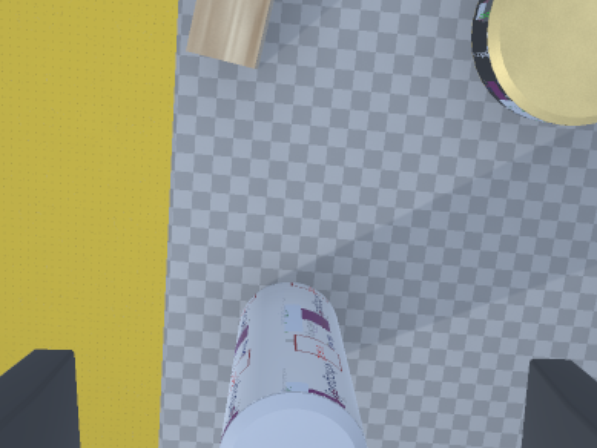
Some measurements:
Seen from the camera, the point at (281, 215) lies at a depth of 35.0 centimetres.
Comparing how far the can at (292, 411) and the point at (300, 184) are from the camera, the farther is the point at (300, 184).
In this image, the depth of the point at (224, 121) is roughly 33.8 centimetres.
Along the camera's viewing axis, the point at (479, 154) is 34.6 centimetres out.
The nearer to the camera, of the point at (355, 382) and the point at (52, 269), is the point at (355, 382).
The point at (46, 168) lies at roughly 118.7 centimetres from the camera.
